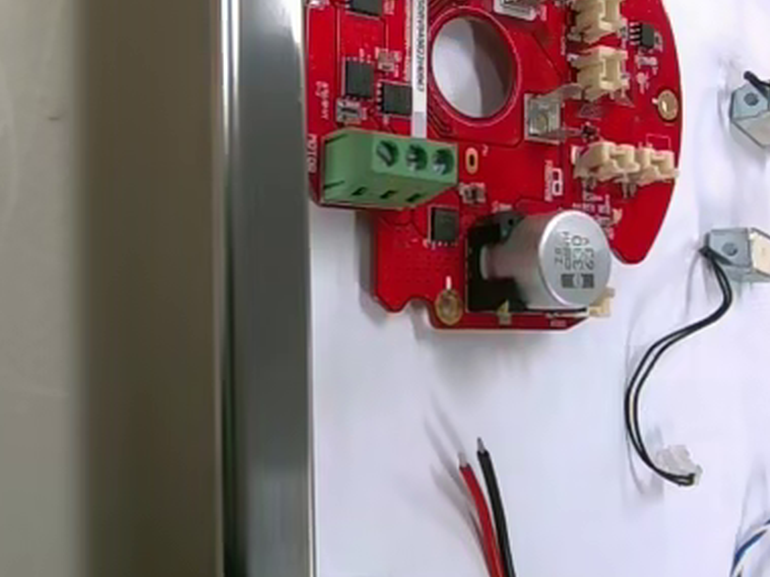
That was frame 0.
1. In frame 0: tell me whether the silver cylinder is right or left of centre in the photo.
right
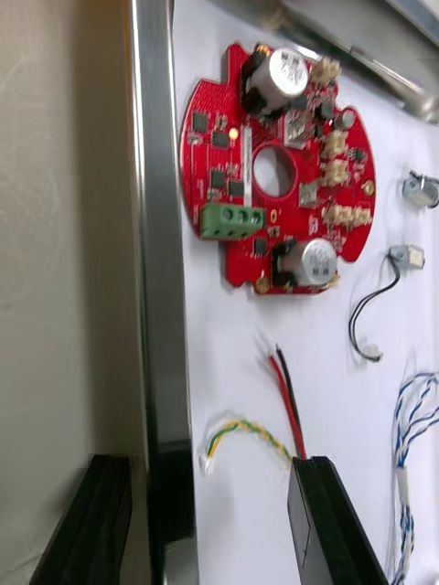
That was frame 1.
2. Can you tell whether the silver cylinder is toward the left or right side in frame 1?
right
